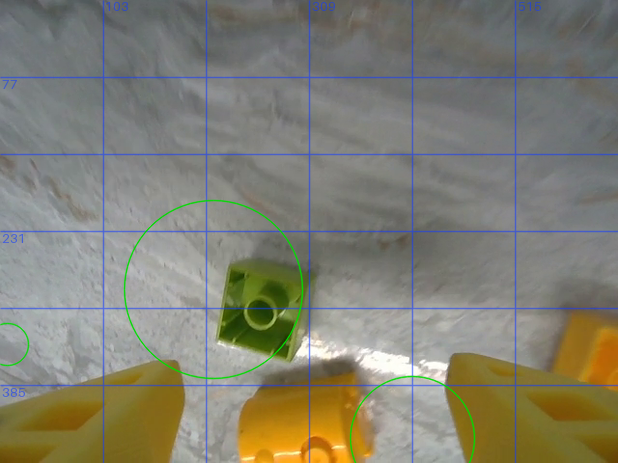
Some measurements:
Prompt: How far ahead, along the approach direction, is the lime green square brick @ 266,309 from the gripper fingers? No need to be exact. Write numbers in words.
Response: fifty-two millimetres

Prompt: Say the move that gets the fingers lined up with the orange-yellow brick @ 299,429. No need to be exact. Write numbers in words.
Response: five millimetres left, fifty-five millimetres down

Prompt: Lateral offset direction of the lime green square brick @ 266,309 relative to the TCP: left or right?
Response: left

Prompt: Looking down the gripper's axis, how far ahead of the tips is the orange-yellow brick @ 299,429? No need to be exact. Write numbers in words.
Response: twenty-six millimetres

